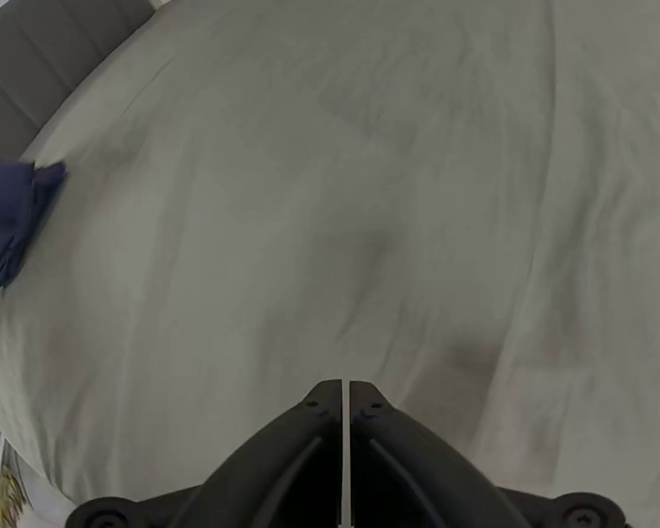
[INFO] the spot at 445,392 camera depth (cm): 13.0
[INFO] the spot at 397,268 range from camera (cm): 16.2
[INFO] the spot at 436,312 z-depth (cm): 14.6
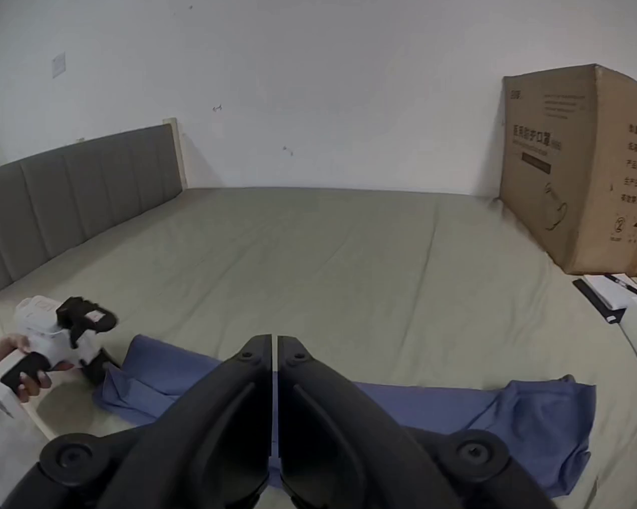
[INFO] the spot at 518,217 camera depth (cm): 86.7
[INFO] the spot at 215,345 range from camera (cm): 42.8
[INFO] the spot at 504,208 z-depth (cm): 94.3
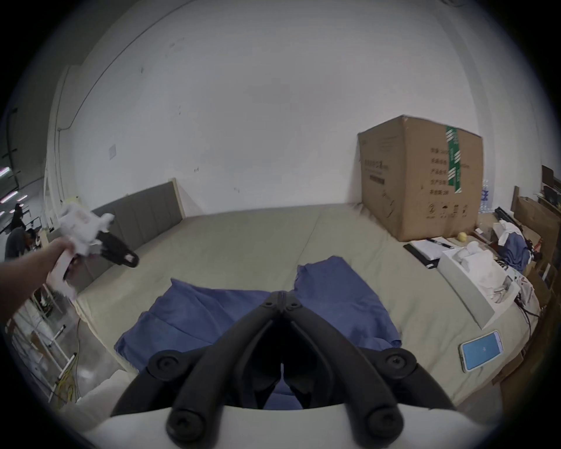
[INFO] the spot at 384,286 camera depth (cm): 37.8
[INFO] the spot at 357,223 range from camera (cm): 78.4
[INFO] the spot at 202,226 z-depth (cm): 103.6
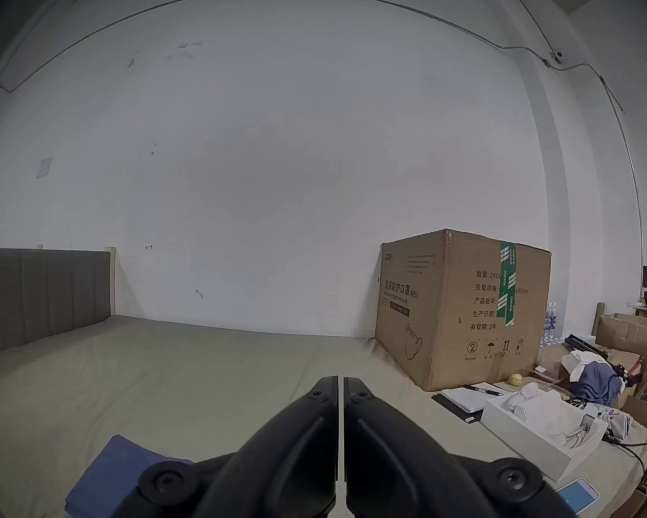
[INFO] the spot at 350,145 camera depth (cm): 125.4
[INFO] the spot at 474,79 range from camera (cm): 137.0
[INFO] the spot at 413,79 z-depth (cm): 130.5
